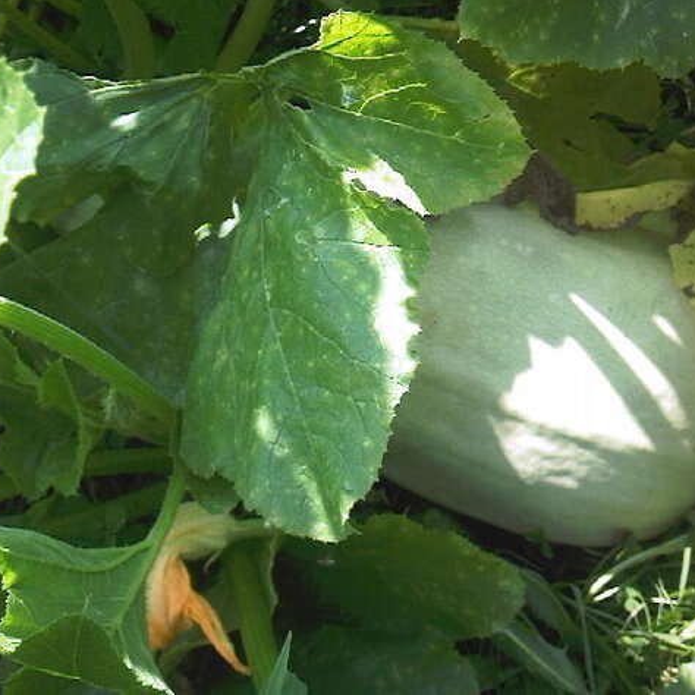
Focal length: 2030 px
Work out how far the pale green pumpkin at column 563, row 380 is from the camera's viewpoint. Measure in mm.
The depth is 1308 mm.
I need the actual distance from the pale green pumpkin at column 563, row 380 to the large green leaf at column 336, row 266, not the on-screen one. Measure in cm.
approx 25.8 cm
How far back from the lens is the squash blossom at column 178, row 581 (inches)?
About 48.5 in.
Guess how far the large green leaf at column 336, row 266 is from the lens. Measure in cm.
The depth is 110.9 cm.
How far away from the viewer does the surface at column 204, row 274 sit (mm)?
Estimated at 1237 mm.
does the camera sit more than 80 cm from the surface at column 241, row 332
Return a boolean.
True
